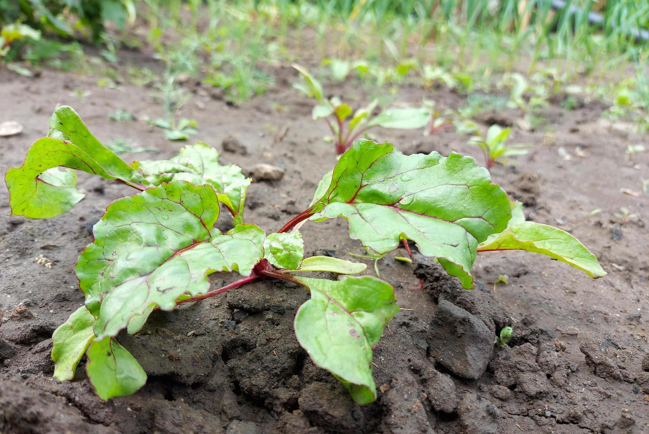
How long does the young beet plant near 192,247 measure from end to end?
1) 350 millimeters
2) 187 millimeters
2
Tell me how wide the small stone near 460,341 is. (in millimetres)
22 millimeters
